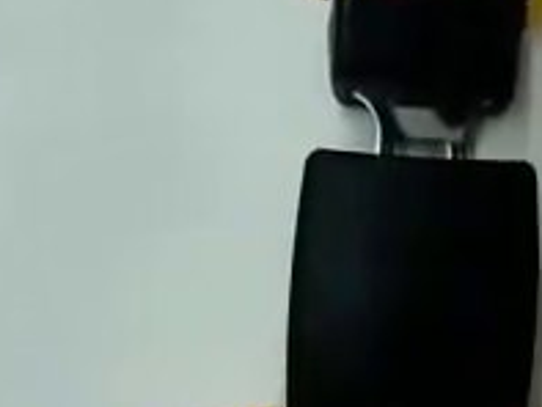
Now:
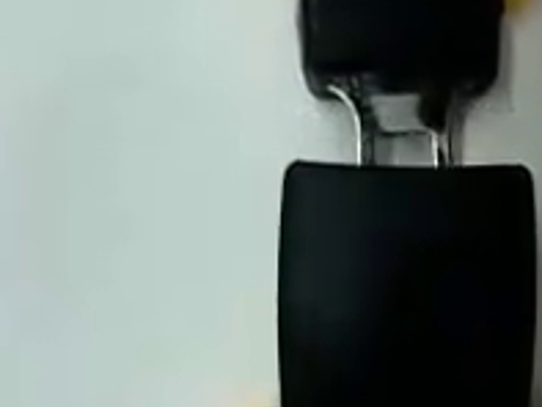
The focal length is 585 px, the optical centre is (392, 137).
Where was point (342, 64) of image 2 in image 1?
[368, 73]
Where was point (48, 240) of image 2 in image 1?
[67, 227]
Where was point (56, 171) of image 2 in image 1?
[81, 162]
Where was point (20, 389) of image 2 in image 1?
[26, 372]
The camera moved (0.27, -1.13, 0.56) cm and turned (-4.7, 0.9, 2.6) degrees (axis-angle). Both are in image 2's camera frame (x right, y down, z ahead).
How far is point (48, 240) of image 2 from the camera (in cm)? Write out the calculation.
Same point in image 1: (67, 227)
Lens distortion: too large to triangulate
Depth ≈ 14.4 cm
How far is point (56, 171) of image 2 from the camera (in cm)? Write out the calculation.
Same point in image 1: (81, 162)
Lens distortion: too large to triangulate
Depth ≈ 15.1 cm
